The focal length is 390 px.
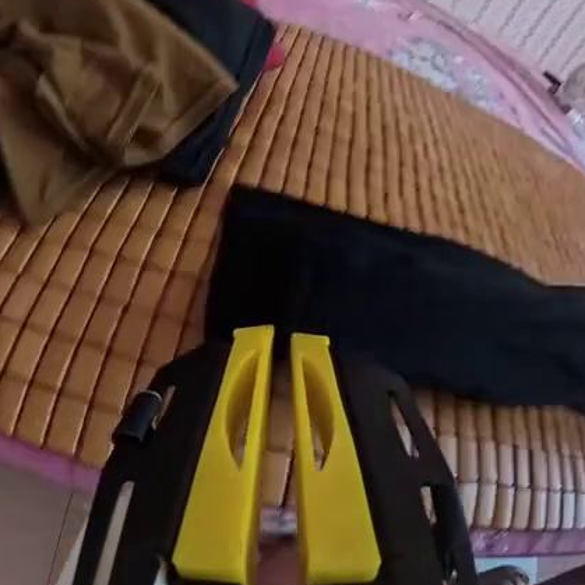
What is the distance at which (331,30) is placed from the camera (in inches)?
30.34

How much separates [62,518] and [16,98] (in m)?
0.671

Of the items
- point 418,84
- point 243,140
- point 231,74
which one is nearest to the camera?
point 231,74

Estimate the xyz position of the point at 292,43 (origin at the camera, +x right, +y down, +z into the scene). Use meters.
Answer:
(0.001, -0.463, 0.653)

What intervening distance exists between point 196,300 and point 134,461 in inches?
9.38

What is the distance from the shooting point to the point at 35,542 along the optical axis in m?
0.519

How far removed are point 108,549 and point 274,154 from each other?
43.4cm

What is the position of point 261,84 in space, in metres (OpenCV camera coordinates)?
(-0.043, -0.301, 0.525)

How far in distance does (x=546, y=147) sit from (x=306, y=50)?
0.625m

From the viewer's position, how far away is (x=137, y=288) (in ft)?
0.971

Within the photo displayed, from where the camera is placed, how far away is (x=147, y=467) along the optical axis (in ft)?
0.237

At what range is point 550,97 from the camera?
1.163 m

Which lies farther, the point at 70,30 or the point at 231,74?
the point at 231,74

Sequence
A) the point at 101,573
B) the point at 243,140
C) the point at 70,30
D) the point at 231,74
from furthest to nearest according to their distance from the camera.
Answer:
the point at 243,140, the point at 231,74, the point at 70,30, the point at 101,573

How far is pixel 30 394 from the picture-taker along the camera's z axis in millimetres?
228

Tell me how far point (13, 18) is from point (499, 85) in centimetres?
117.2

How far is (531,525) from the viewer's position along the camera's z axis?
0.934 ft

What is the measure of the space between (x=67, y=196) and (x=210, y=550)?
13.33 inches

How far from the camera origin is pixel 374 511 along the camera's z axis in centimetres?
6.6

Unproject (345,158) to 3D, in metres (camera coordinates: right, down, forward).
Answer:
(0.066, -0.169, 0.477)

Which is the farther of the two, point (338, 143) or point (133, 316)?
point (338, 143)

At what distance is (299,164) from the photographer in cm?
44.0

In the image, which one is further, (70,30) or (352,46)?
(352,46)
